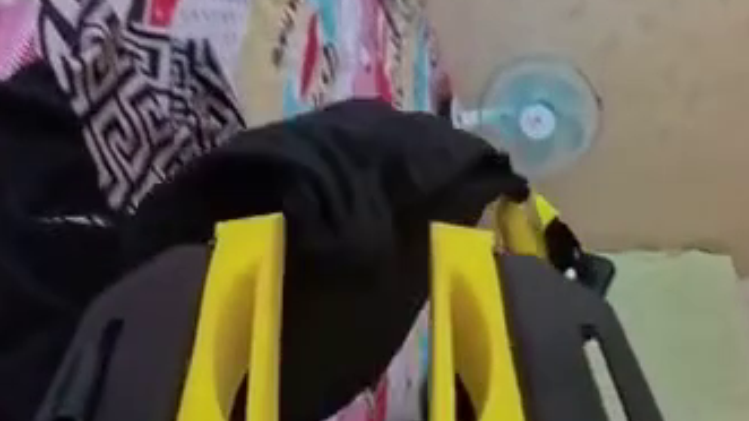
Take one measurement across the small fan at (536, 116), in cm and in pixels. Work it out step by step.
True size ~ 34.4 cm
Endpoints: (495, 76), (579, 159)
Apparent size = sqrt((579 - 495)**2 + (159 - 76)**2) = 118 px
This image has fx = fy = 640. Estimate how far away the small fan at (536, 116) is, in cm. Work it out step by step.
Depth = focal length * true size / apparent size = 640 * 34.4 / 118 = 186.6 cm
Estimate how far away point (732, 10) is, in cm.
167.5
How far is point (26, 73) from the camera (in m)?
0.31
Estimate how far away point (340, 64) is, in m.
0.95
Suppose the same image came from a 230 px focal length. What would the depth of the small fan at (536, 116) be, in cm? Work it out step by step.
Depth = focal length * true size / apparent size = 230 * 34.4 / 118 = 67.1 cm
